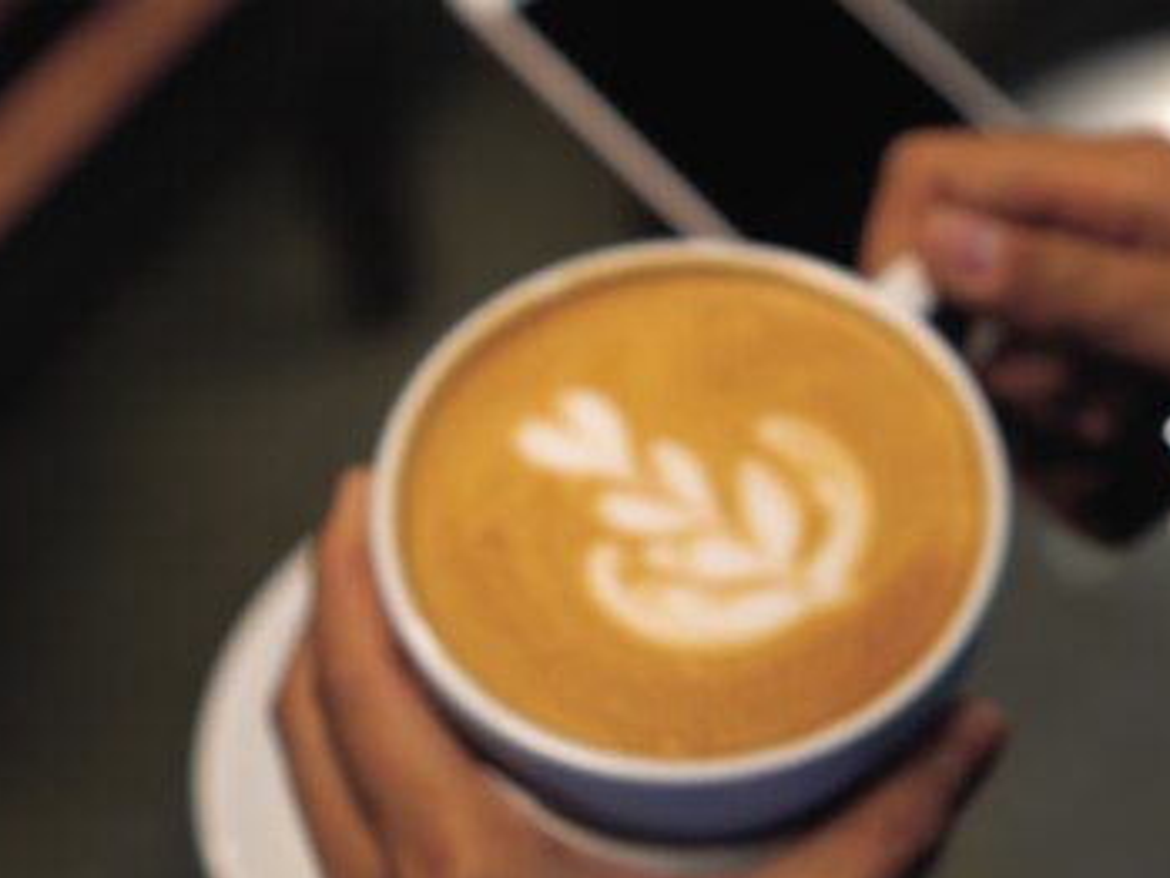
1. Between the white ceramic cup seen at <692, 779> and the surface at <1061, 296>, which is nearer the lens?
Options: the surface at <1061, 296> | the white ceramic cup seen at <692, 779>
the white ceramic cup seen at <692, 779>
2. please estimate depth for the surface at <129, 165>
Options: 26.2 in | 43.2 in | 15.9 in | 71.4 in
26.2 in
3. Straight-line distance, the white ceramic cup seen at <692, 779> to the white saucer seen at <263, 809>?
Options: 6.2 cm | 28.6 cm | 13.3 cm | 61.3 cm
13.3 cm
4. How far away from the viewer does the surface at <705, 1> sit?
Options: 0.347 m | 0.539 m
0.539 m
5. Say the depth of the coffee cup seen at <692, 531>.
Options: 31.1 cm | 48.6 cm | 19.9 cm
48.6 cm
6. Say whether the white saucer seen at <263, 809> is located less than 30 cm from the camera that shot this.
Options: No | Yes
No
